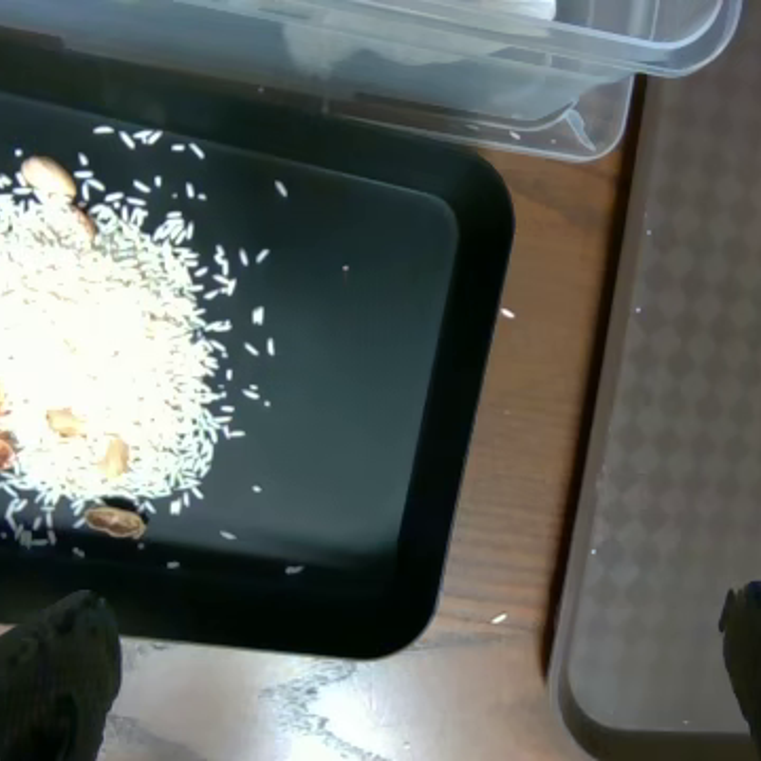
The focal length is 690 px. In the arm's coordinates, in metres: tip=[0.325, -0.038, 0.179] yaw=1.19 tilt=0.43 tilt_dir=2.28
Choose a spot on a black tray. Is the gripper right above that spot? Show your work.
Black tray: at (318, 584)
Spot straight below the gripper: (317, 431)
Gap right in the picture ≈ 0.000 m
Gap up in the picture ≈ -0.064 m
Picture right, in the arm's axes = (cos(yaw), sin(yaw)) = (cos(1.19), sin(1.19)) = (0.372, 0.928)
Picture up, in the arm's axes = (-sin(yaw), cos(yaw)) = (-0.928, 0.372)
Move = gap right × picture right + gap up × picture up = 0.000 × (0.372, 0.928) + (-0.064) × (-0.928, 0.372) = (0.059, -0.024) m
New position = tip + move = (0.325, -0.038) + (0.059, -0.024) = (0.384, -0.062) m
Length of the move = √(0.059² + (-0.024)²) = 0.064 m
Lined up (within 0.02 m)? 0.064 ≥ 0.02, so no
